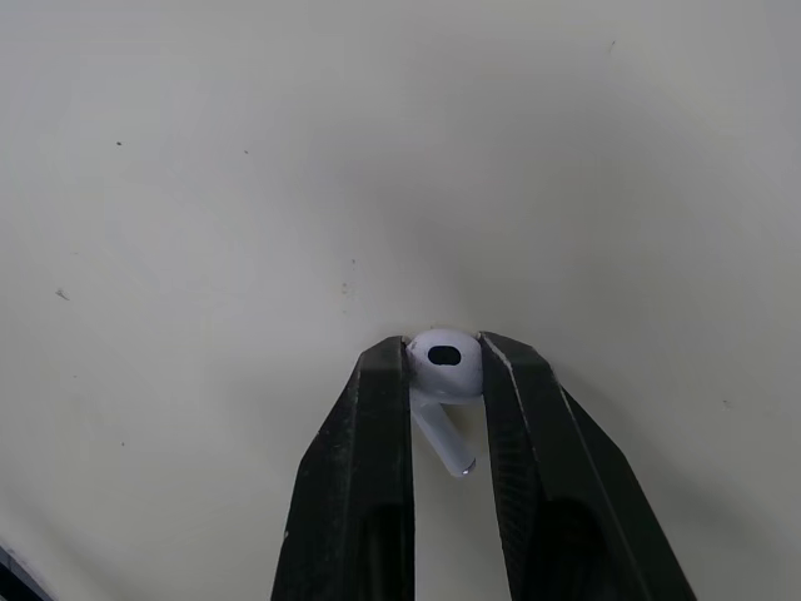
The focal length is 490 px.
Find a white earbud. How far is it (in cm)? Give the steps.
Position in the image: (443, 356)
Edge pixels: (443, 329), (450, 473)
Apparent span = √((450 - 443)² + (473 - 329)²) = 144 px
True span ≈ 3.1 cm
Depth = focal length · true span / apparent span = 490 · 3.1 / 144 = 10.5 cm
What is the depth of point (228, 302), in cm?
11.2
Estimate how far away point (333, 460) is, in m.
0.067
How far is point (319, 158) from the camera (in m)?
0.106
